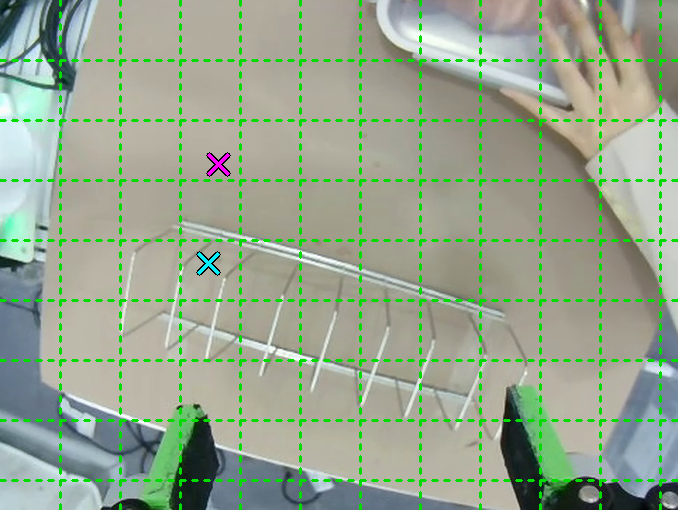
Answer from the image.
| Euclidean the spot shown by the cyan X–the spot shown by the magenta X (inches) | 3 |
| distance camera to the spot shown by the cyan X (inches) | 17 |
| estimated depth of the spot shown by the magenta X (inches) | 17 |
